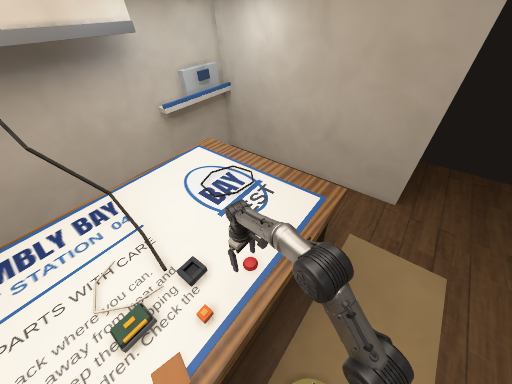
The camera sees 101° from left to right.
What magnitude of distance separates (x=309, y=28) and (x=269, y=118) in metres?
0.998

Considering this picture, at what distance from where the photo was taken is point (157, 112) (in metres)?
2.267

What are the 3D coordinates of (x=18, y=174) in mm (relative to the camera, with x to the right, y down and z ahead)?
(-1803, -133, 1608)

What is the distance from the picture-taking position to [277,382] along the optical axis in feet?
4.033

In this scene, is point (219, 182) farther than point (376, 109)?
No

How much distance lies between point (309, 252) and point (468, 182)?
322.5 centimetres

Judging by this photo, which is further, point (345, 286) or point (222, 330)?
point (222, 330)

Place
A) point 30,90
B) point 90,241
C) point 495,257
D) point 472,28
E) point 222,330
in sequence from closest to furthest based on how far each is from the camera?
point 222,330 < point 90,241 < point 472,28 < point 30,90 < point 495,257

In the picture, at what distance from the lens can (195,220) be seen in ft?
3.718

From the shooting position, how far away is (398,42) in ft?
5.134

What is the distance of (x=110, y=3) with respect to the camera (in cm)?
141.0

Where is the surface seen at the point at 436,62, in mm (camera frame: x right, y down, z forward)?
(1278, -917, 1500)

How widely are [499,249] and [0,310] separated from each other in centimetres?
324.1

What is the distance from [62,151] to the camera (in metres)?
1.763

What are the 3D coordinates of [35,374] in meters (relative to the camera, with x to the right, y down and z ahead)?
(-0.696, 0.576, 0.669)

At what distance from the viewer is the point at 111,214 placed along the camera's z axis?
1.193m

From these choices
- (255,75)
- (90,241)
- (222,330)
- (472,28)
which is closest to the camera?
(222,330)

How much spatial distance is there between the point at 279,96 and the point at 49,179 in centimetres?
231.1

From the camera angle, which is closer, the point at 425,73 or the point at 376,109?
the point at 425,73

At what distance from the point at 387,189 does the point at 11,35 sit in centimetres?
301.1

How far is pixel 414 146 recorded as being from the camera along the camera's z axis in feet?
6.100

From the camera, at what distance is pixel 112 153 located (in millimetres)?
2070

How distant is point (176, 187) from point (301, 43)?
1757mm
